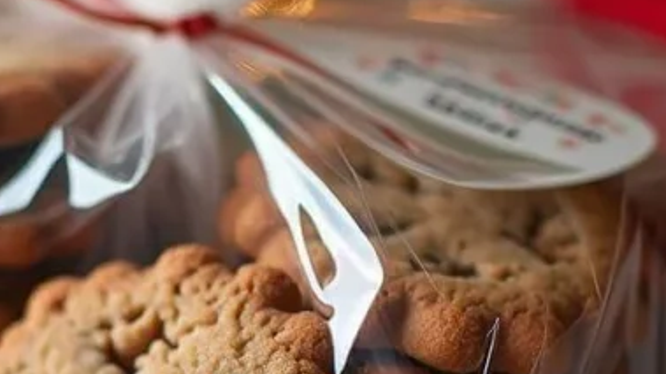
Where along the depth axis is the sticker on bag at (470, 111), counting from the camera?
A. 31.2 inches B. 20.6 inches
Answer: B. 20.6 inches
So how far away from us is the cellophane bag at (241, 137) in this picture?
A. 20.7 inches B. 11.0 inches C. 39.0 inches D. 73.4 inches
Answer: A. 20.7 inches
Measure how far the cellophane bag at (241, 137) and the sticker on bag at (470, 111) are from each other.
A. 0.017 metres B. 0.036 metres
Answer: B. 0.036 metres
